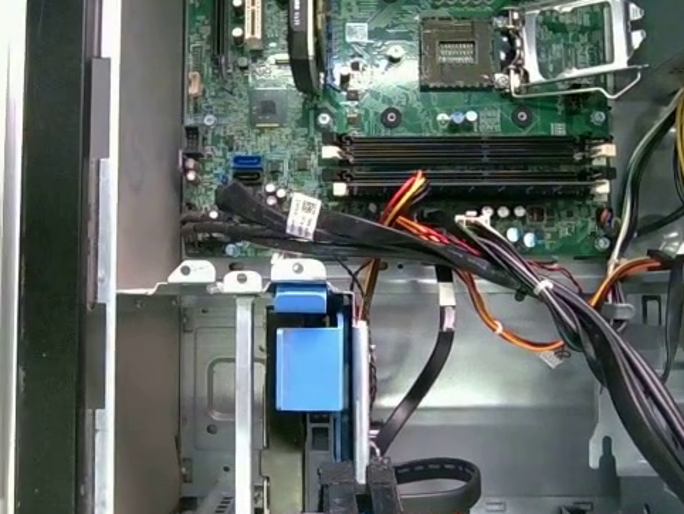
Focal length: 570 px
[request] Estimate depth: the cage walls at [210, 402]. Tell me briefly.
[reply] Somewhere near 0.326 m.
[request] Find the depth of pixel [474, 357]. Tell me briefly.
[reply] Somewhere near 0.334 m.
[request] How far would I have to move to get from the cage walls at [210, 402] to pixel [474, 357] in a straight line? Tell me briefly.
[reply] Looks like 0.157 m.
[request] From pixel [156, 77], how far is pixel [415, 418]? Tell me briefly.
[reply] Around 0.234 m, point to point.
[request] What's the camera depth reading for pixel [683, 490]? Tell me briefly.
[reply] The depth is 0.204 m.
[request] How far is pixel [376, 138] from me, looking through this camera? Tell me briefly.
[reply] 0.320 m from the camera.
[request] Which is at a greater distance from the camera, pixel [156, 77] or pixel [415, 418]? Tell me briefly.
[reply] That would be pixel [415, 418].
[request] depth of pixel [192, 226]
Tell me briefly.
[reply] About 0.295 m.
